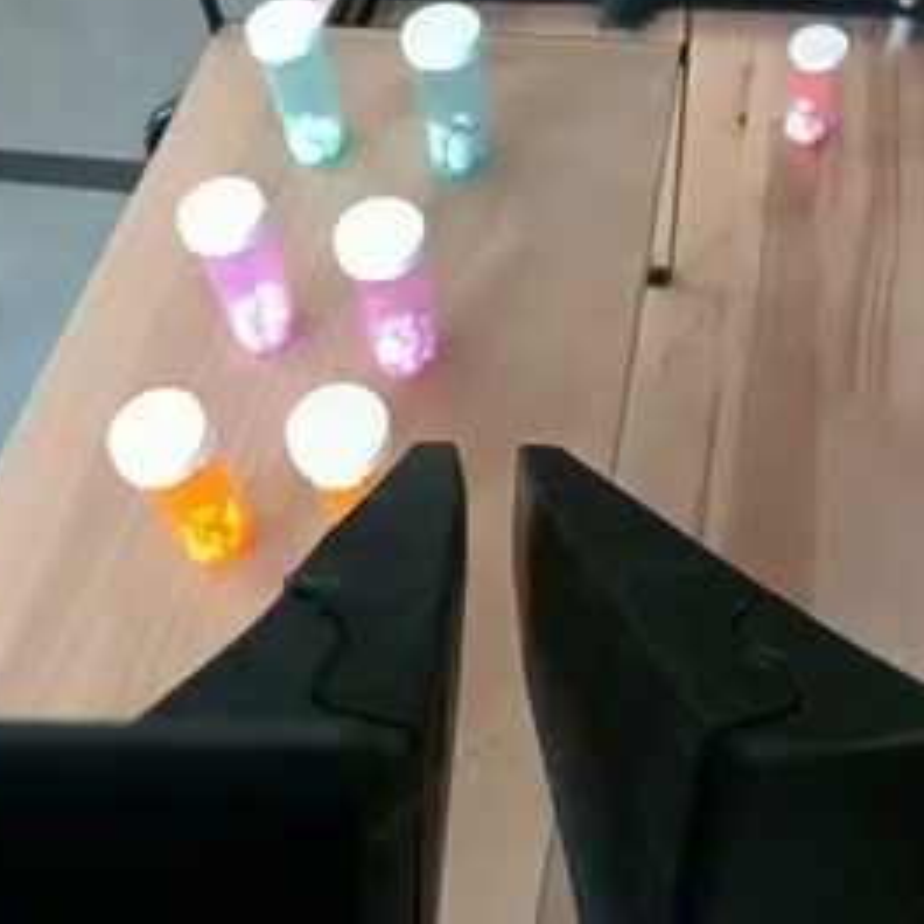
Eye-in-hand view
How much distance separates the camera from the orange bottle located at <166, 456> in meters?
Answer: 0.292 m
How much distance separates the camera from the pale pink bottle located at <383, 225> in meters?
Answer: 0.326 m
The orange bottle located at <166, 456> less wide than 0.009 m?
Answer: no
